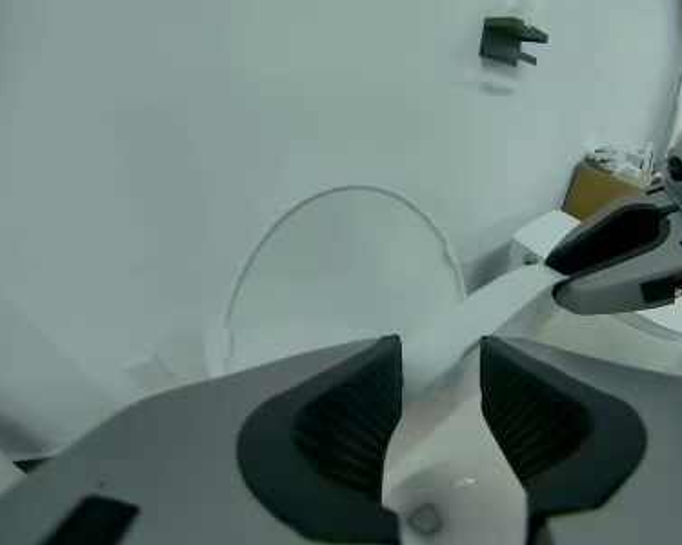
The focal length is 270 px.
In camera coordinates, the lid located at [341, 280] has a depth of 31.4 centimeters.
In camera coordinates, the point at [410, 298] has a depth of 37.0 centimeters.
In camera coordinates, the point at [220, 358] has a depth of 29.3 centimeters.
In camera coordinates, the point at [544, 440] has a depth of 6.2 centimeters.
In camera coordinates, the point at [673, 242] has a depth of 8.4 centimeters.
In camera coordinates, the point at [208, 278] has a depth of 58.1 centimeters.
